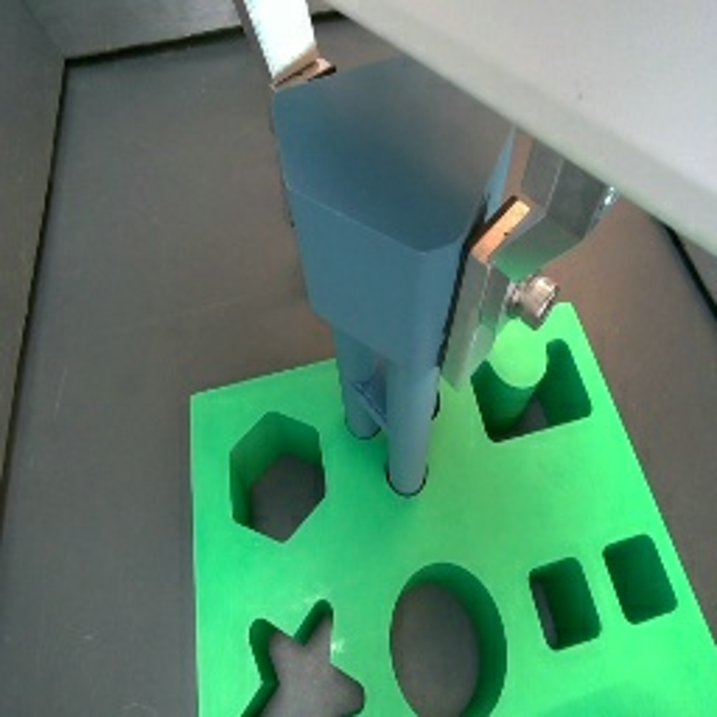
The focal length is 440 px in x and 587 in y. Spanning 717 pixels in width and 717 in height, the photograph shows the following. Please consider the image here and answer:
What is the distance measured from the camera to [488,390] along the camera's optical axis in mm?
261

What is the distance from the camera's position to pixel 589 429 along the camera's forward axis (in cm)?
23.5

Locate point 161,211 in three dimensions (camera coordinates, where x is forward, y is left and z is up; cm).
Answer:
(36.1, 15.6, 9.3)

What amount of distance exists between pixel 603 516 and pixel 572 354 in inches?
2.79

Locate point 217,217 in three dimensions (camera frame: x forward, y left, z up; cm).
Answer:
(35.9, 10.9, 8.9)

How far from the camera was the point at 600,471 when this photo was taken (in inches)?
8.90

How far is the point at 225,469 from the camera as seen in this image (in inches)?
8.97

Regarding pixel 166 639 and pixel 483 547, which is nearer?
pixel 483 547

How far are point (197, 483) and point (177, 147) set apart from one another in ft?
0.865

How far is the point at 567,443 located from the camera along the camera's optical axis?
232 mm

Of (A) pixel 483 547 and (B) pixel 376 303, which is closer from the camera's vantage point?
(B) pixel 376 303

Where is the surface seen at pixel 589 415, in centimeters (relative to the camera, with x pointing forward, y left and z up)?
(24.2, -13.3, -2.3)

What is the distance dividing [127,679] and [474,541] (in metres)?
0.194

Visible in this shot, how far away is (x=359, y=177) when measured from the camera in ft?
0.408

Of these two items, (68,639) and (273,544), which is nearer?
(273,544)

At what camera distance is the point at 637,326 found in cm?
31.7

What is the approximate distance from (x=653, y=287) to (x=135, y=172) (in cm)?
42.8

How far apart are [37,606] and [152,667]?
0.075 m

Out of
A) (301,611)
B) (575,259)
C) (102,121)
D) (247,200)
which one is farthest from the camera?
(102,121)

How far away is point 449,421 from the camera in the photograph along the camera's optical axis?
0.237 meters

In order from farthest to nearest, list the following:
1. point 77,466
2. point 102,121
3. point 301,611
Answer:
point 102,121 > point 77,466 > point 301,611

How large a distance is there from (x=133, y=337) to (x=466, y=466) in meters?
0.241

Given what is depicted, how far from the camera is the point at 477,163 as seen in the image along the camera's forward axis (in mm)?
125
